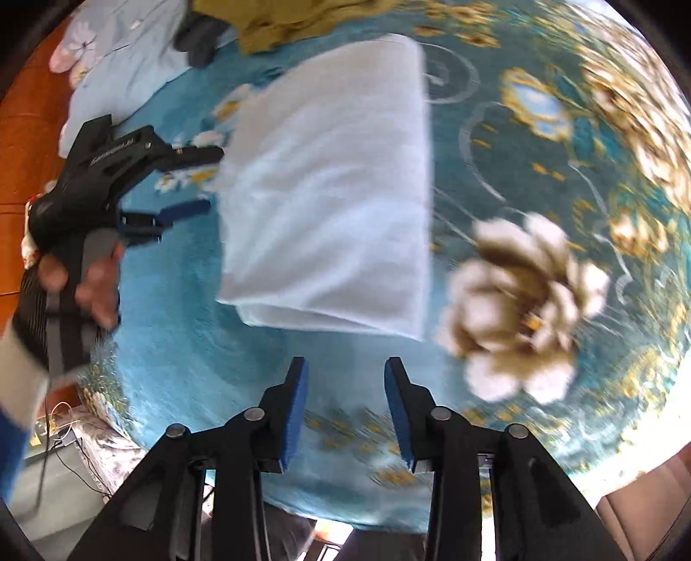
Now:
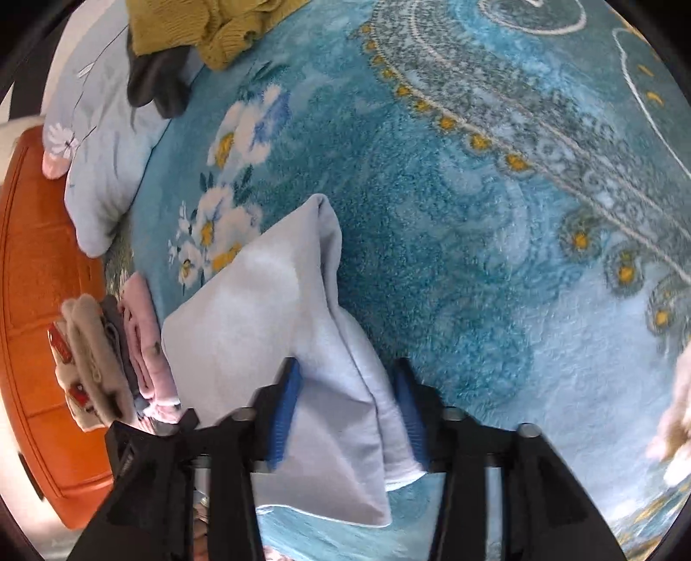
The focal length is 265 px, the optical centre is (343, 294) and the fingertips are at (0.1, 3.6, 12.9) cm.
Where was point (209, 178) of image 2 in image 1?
[210, 124]
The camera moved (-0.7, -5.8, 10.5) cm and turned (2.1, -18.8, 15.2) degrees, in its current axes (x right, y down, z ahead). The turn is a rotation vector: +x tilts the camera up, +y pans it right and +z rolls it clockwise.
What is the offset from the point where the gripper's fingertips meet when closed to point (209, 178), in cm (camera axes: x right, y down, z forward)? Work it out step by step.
Same point in image 1: (210, 124)
Lens distortion: too large to triangulate
Depth ≈ 19.2 cm
Right of the camera ≈ -11.7 cm
Down from the camera ≈ -10.1 cm
From the fingertips = (right, down, depth) − fingertips = (-11.7, -10.1, 19.2) − (0.1, 3.6, 12.9) = (-11.8, -13.7, 6.3) cm
Would the fingertips close on that exact spot? no
